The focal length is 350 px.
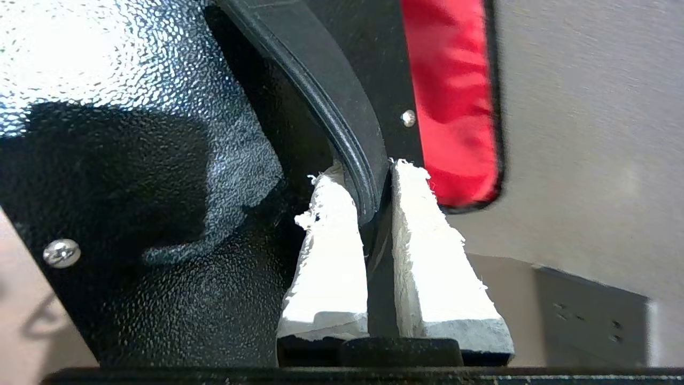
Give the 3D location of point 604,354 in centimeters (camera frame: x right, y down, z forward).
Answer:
(24.7, 15.0, 32.4)

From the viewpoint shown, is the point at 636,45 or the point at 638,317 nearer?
the point at 636,45

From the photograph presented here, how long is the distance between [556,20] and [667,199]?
0.466 feet

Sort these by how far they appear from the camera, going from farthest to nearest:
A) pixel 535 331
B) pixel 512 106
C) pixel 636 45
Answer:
pixel 535 331
pixel 512 106
pixel 636 45

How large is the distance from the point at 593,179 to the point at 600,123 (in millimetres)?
45

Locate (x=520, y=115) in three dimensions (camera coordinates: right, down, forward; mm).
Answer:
(144, -65, 277)

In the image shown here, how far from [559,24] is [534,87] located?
45mm

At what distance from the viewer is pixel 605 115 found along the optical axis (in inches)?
9.21

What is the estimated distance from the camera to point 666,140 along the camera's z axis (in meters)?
0.217

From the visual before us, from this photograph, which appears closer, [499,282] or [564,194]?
[564,194]

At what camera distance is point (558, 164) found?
10.77 inches

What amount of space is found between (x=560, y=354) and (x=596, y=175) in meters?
0.215

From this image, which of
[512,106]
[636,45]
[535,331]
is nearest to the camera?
[636,45]

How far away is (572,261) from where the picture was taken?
30.5cm

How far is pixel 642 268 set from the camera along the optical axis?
26.4cm

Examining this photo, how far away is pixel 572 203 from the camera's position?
0.280m

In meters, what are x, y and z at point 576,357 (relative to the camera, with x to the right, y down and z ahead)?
(0.239, 0.165, 0.349)

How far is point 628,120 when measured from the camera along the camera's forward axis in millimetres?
225

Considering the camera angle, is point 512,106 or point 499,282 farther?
point 499,282

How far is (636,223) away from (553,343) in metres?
0.176

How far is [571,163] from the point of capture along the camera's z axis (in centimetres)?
26.6

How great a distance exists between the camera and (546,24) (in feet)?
0.765
